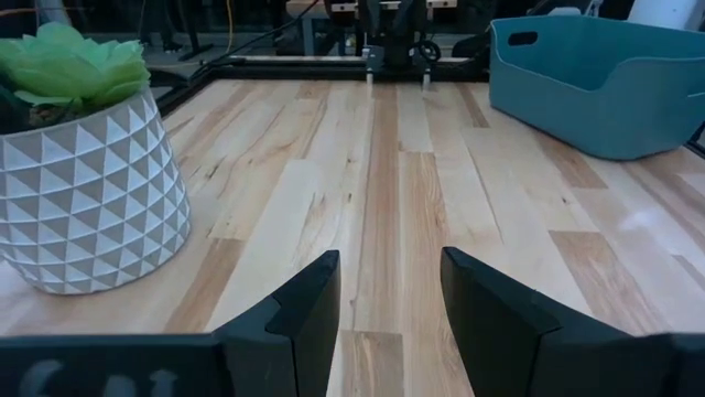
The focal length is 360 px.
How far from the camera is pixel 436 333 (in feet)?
0.775

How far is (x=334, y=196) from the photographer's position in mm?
369

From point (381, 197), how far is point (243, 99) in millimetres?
371

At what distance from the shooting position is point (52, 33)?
0.237 metres

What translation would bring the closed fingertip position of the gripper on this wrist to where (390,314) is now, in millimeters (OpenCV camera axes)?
(14, 60, 139)

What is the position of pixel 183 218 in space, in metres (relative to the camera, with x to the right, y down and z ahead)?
(-0.147, 0.015, 0.302)

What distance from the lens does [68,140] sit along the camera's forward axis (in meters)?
0.208

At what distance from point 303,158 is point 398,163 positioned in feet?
0.379

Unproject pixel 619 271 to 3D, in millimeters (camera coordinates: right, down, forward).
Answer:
(209, 56, 280)

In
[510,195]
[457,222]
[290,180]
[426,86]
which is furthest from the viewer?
[426,86]

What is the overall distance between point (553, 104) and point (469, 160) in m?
0.138

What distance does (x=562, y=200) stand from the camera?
1.186 feet

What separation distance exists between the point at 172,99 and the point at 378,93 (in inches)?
13.69

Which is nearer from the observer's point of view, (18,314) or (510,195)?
(18,314)

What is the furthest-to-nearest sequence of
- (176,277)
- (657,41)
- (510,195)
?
(657,41)
(510,195)
(176,277)

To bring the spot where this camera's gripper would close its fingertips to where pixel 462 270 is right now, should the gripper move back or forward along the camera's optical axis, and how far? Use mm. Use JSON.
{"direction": "back", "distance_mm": 22}

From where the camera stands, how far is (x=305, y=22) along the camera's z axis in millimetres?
1876

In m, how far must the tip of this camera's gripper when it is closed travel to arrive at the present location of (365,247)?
0.198

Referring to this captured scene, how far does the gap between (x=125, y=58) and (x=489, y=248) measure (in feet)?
1.007

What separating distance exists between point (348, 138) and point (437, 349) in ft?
1.050

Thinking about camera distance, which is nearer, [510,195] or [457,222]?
[457,222]

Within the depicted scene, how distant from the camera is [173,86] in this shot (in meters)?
0.613

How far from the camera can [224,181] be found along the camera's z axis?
1.294 ft

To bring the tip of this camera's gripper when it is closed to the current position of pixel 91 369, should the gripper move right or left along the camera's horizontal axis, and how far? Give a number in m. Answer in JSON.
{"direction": "left", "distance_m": 0.037}

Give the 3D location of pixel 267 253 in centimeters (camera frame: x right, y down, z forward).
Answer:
(-7.5, 4.3, 30.0)

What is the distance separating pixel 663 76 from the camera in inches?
13.70

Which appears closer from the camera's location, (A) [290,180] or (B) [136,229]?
(B) [136,229]
